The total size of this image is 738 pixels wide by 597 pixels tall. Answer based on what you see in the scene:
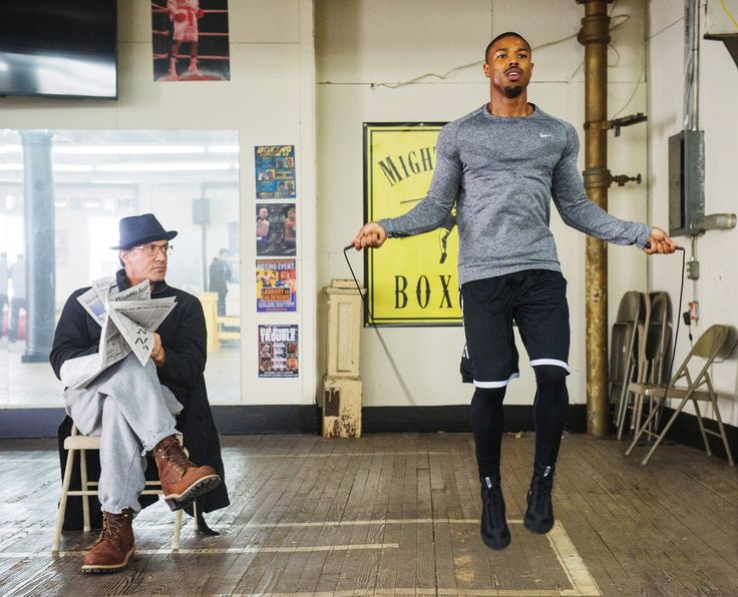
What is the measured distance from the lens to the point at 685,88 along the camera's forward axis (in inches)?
225

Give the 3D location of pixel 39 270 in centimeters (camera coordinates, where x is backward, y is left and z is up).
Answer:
(-633, 241, 20)

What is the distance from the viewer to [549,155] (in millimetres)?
3113

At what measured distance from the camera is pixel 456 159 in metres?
3.18

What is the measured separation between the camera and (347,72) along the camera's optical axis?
6543mm

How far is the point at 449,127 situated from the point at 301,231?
3.23 meters

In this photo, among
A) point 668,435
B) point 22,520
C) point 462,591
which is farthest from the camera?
point 668,435

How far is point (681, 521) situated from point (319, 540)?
1552mm

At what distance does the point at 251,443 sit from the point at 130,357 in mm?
2911

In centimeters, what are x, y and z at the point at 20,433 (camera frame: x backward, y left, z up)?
(-630, 253, -98)

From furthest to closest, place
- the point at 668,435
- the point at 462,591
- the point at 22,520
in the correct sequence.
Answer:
1. the point at 668,435
2. the point at 22,520
3. the point at 462,591

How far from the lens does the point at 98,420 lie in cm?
325

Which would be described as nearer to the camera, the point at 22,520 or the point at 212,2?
the point at 22,520

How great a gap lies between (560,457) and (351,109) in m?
2.99

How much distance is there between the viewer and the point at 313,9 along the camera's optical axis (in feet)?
20.6

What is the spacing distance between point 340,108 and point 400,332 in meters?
1.75

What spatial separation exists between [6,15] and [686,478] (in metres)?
5.30

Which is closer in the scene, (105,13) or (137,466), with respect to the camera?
(137,466)

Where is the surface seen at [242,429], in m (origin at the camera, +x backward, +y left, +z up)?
(-6.33, 0.93, -0.96)

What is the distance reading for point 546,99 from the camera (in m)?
6.50

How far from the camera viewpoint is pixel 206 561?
10.5ft

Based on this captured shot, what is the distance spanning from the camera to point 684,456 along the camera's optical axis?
5270 millimetres

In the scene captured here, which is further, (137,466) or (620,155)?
(620,155)
